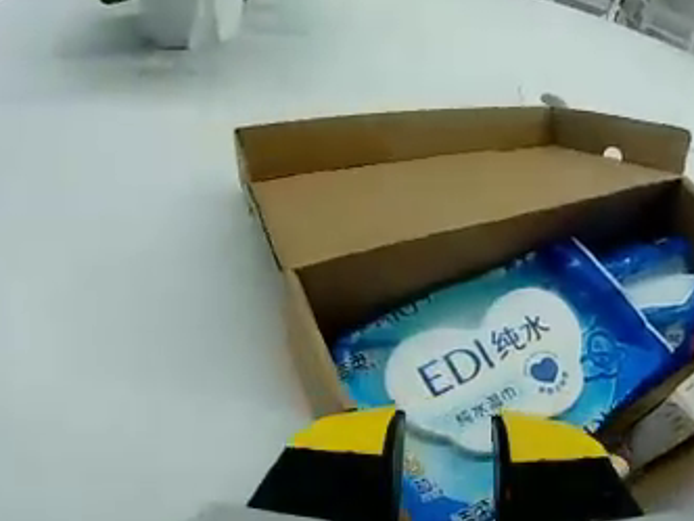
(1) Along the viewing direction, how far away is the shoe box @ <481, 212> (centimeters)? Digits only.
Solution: 21.7
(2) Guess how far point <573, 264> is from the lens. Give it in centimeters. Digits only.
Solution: 23.1
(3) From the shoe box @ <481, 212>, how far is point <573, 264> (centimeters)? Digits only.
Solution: 6.9
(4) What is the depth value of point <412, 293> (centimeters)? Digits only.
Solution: 22.5
